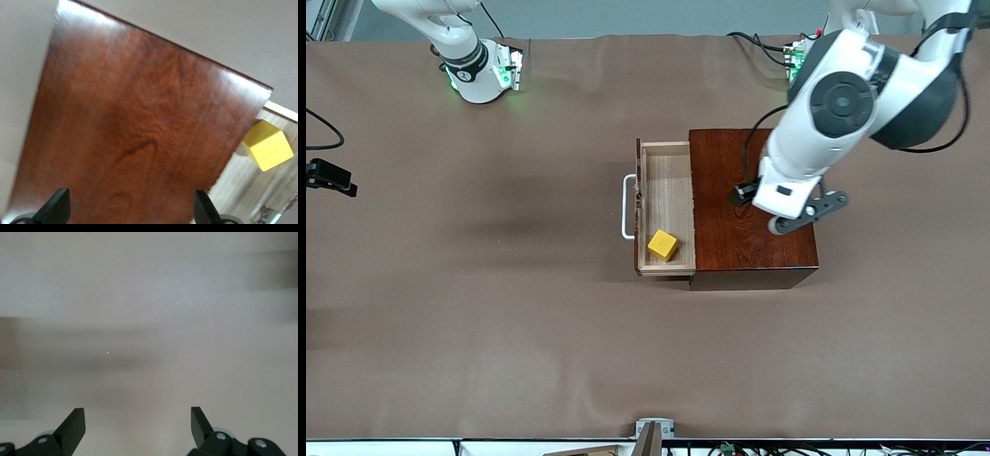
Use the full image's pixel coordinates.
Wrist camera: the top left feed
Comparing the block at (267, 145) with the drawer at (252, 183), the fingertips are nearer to the block.
